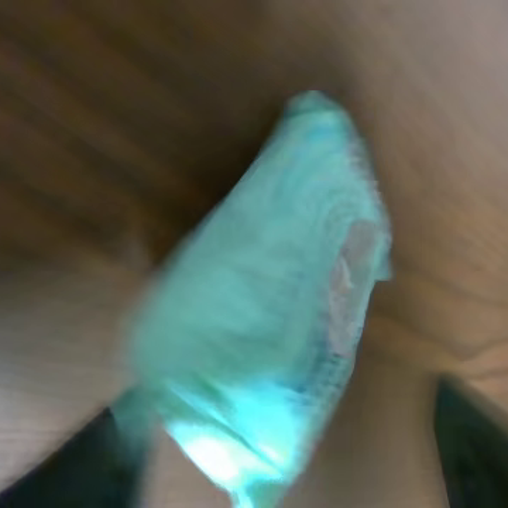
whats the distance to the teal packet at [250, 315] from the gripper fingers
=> Approximately 3.2 cm.
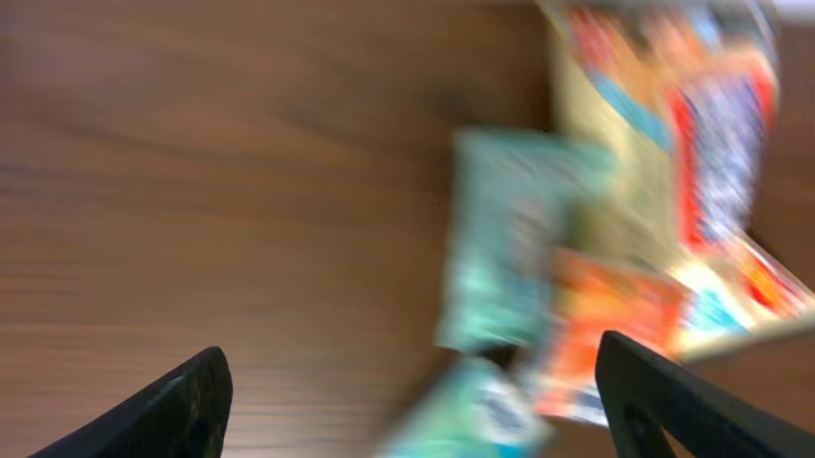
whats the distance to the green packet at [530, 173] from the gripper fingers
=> Approximately 15.2 cm.
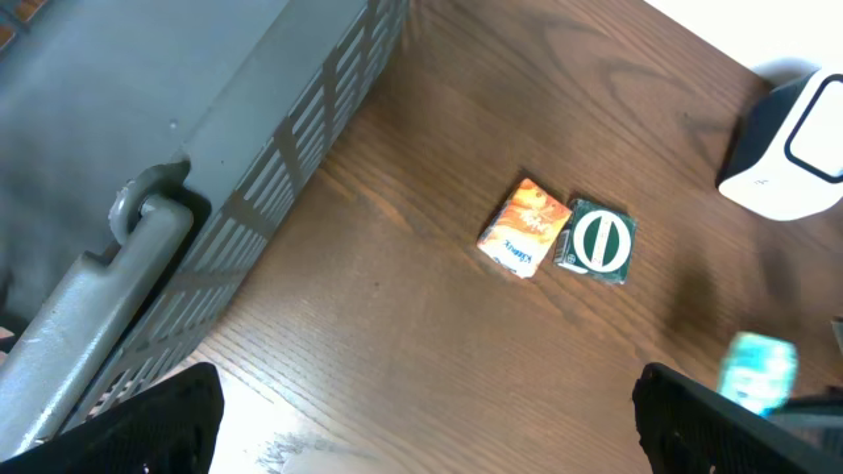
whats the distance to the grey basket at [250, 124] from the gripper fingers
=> Approximately 13.3 cm.
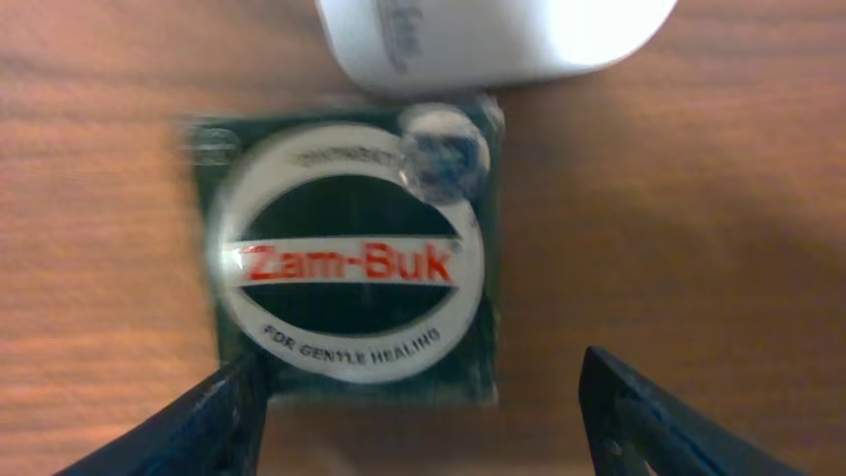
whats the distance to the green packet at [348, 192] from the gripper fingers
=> Approximately 4.7 cm.
